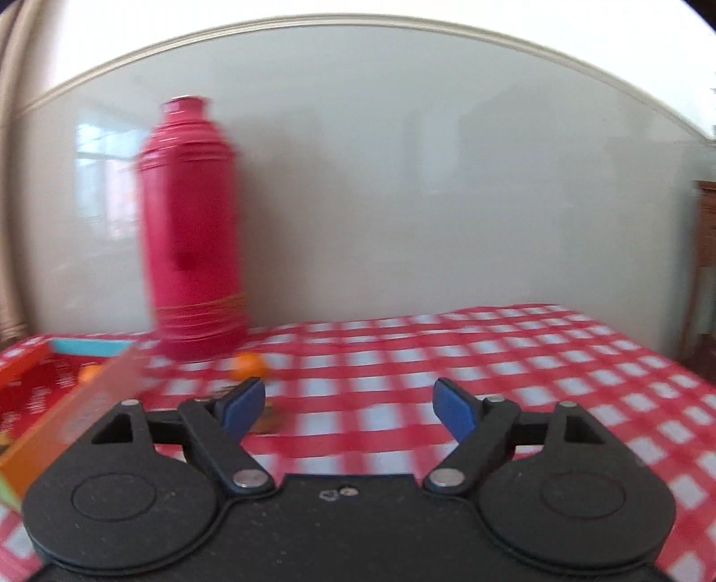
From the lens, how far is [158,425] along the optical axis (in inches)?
3.14

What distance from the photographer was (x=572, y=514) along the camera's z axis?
0.039 metres

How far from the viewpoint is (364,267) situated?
549mm

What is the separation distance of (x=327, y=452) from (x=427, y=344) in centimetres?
23.6

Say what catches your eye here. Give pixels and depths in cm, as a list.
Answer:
- checkered tablecloth (492,358): 38.6 cm

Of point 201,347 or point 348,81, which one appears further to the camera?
point 348,81

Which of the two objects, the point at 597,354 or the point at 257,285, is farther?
the point at 257,285

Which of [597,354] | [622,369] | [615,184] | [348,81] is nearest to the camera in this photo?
[622,369]

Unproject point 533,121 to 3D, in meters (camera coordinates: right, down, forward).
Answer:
(0.354, -0.351, 0.500)

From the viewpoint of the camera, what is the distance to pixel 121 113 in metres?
0.434

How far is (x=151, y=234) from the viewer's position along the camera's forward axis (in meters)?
0.366

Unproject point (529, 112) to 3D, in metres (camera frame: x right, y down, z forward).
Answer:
(0.346, -0.370, 0.495)

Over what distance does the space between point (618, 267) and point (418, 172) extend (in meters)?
0.538

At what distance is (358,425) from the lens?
281 millimetres

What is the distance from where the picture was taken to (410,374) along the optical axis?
1.193ft

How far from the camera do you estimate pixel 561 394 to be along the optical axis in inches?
11.38

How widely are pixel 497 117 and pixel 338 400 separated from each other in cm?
54.9

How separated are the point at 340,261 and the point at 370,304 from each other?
8.9 cm
